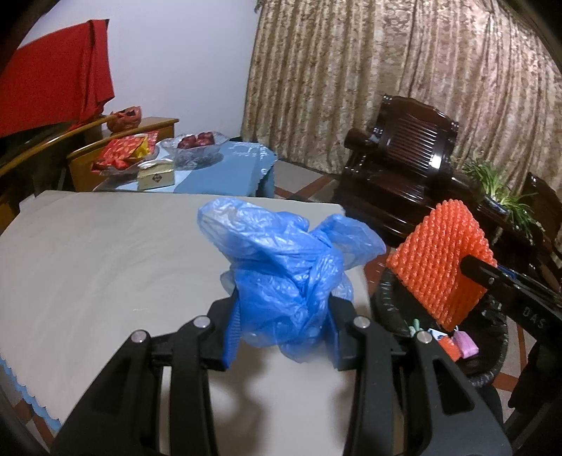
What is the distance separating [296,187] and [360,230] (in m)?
1.747

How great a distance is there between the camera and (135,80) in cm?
107.5

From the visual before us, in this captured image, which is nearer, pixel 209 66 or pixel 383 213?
pixel 383 213

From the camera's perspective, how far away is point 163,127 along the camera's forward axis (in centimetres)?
118.7

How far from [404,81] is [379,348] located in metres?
2.108

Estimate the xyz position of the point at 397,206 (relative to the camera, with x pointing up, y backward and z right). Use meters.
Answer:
(0.149, -1.183, 0.704)

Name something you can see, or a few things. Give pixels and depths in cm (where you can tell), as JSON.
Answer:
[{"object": "blue-covered side table", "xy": [218, 172], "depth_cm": 69.3}, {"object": "net", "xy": [443, 260]}, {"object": "beige table", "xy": [105, 253], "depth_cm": 33.9}, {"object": "bin", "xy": [386, 298], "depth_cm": 30.6}, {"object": "crumpled blue plastic bag", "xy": [285, 260], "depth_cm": 9.9}]

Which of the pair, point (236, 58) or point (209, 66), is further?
point (236, 58)

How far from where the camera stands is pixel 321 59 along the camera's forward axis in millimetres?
1642

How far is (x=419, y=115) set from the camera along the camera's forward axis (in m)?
1.342

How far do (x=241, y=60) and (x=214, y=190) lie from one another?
225.0 centimetres

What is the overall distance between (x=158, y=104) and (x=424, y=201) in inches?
85.74

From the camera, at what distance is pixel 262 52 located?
1.862 m

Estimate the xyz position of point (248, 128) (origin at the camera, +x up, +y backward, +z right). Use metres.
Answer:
(1.268, -2.442, -0.427)

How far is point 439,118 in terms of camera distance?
1.250 meters

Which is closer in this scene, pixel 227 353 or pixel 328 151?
pixel 227 353

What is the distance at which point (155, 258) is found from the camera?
357 mm

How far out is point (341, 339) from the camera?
0.070 metres
